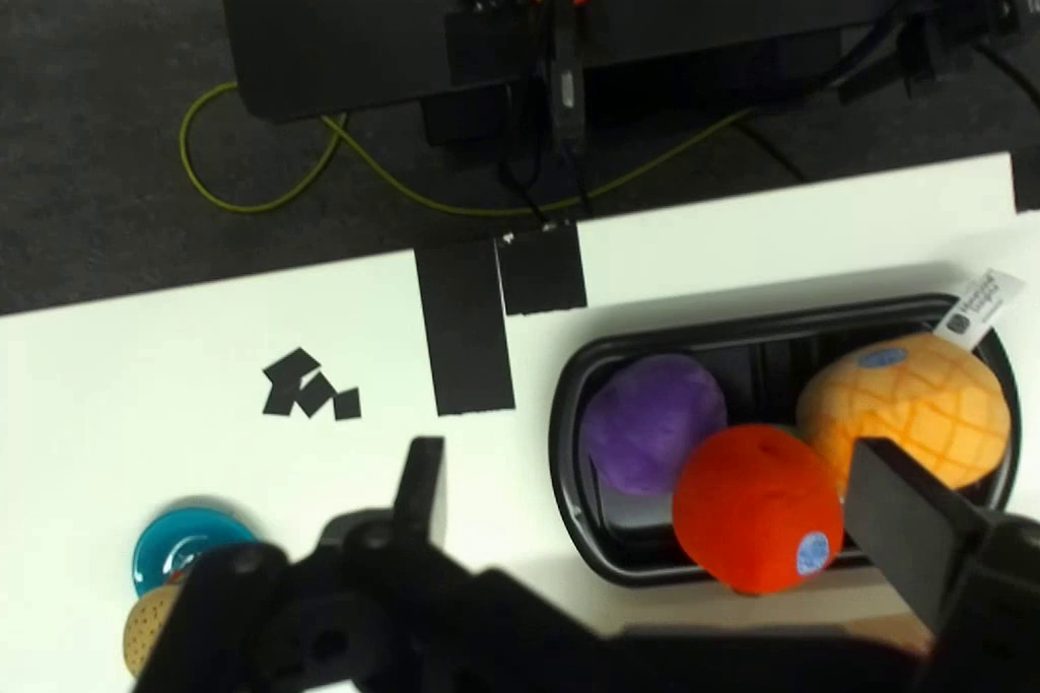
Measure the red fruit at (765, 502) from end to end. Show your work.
Physical span ~ 7.7 cm
Edge pixels: (712, 575), (808, 445)
Span in the image = sqrt((808 - 712)**2 + (575 - 445)**2) = 162 px
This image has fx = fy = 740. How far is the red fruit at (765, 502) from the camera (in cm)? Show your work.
Distance = focal length * physical span / span in the image = 740 * 7.7 / 162 = 35.2 cm
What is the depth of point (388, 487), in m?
0.485
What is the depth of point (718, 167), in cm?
117.3
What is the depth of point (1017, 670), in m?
0.080
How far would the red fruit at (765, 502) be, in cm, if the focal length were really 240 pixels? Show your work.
Distance = focal length * physical span / span in the image = 240 * 7.7 / 162 = 11.4 cm
